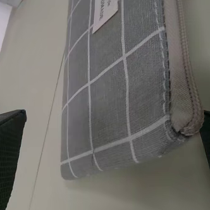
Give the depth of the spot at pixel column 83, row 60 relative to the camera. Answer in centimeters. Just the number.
16.0
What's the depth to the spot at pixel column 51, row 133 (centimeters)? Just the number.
22.4
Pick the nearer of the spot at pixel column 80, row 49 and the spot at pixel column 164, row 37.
spot at pixel column 164, row 37
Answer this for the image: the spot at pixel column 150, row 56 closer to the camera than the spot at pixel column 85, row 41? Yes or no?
Yes
